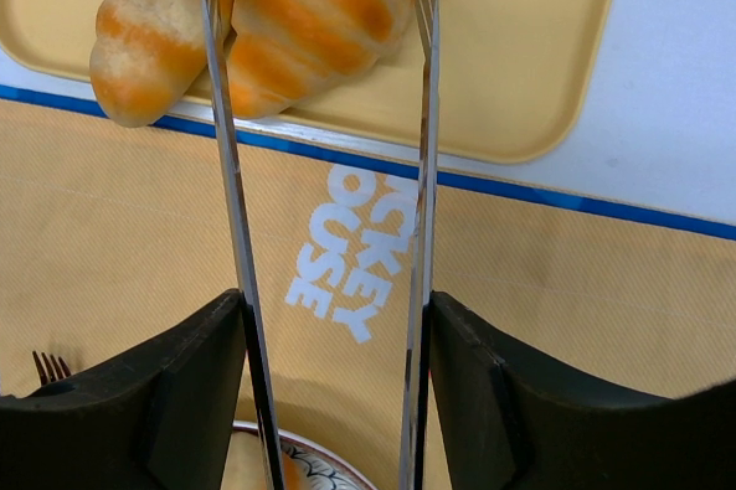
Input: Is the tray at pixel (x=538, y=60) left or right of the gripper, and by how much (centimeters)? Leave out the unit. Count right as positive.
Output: 9.9
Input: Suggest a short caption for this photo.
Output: Gripper reaching toward bread rolls
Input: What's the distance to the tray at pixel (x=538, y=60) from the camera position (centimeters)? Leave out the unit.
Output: 23.8
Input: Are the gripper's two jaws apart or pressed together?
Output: The two jaws are apart.
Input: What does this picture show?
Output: A gripper with two metal jaws reaches over a yellowish mat with white lettering toward bread rolls on a pale yellow tray, with part of a fork and a patterned plate near the bottom edge.
